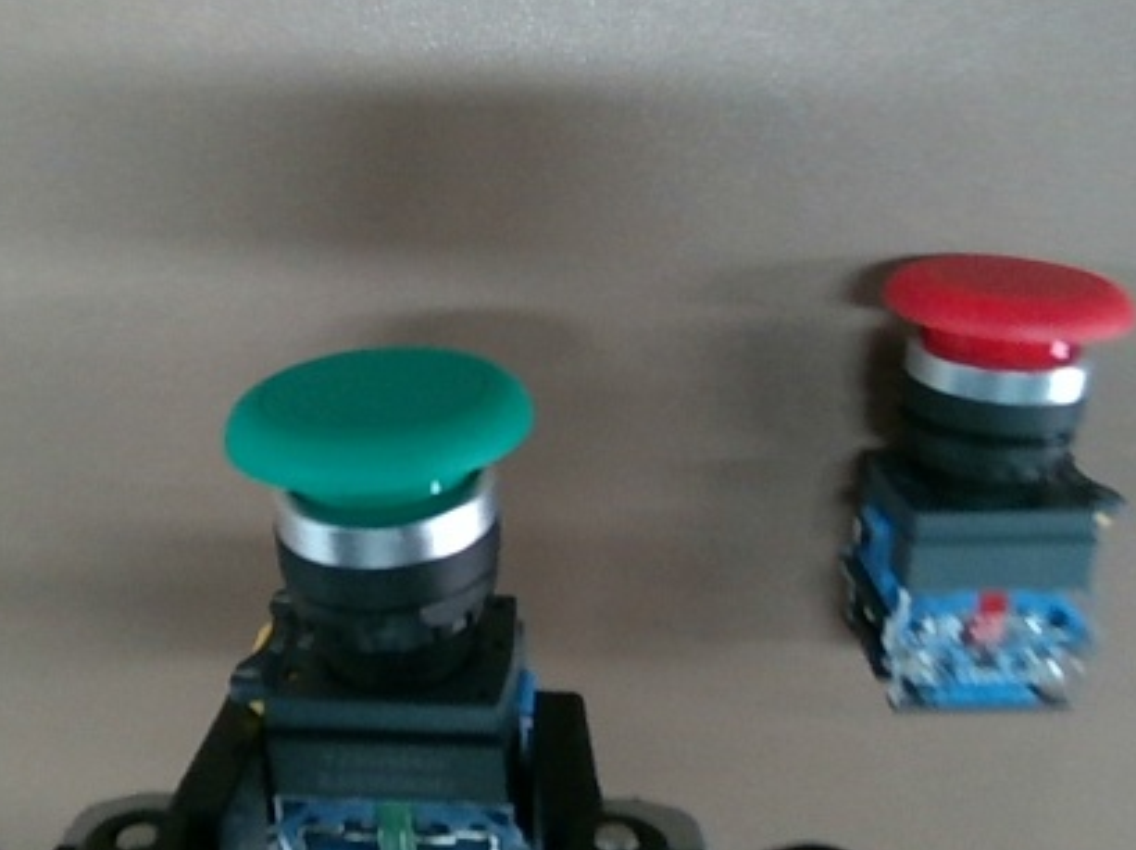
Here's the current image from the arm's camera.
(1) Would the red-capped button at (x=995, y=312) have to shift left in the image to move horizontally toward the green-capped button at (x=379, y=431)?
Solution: yes
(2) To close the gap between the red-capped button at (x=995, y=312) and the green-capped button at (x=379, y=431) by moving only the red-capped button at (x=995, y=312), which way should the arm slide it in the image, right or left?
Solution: left
